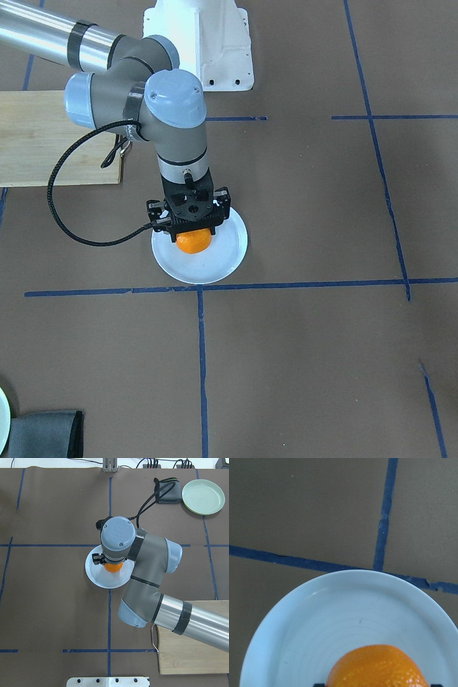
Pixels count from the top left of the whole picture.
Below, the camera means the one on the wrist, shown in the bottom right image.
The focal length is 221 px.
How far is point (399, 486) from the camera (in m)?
0.242
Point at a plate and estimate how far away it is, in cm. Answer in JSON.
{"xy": [324, 615], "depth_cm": 21.3}
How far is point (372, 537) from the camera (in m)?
0.232
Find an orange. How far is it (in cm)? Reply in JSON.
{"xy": [377, 669], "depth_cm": 13.9}
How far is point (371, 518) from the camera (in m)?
0.236
